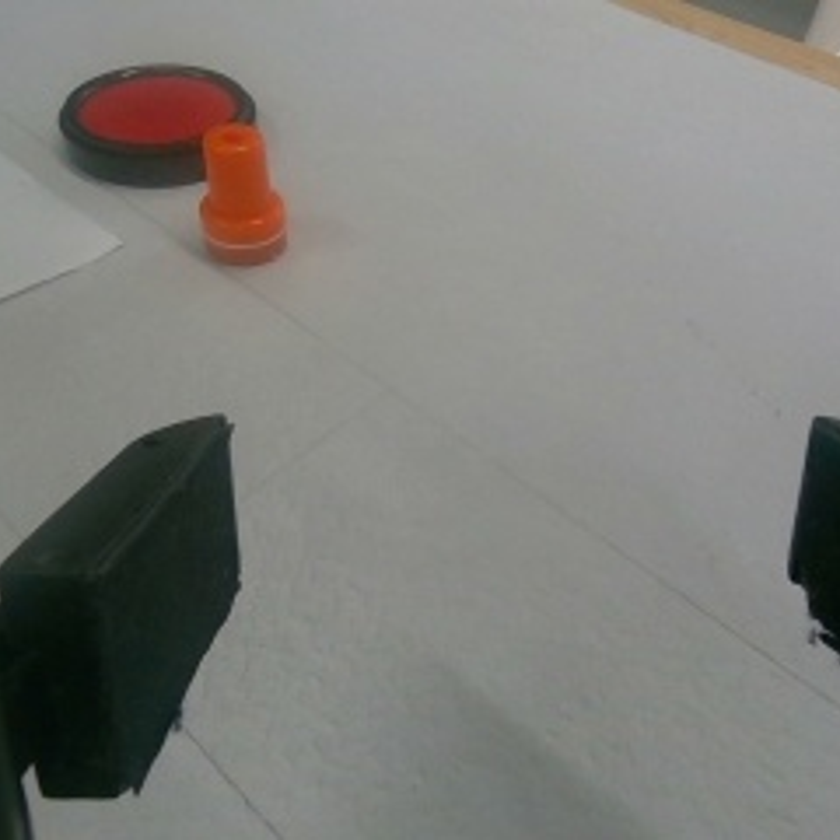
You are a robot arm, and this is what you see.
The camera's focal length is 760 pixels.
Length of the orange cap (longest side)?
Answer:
4.1cm
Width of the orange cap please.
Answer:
1.9cm
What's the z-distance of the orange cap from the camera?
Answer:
23.0cm
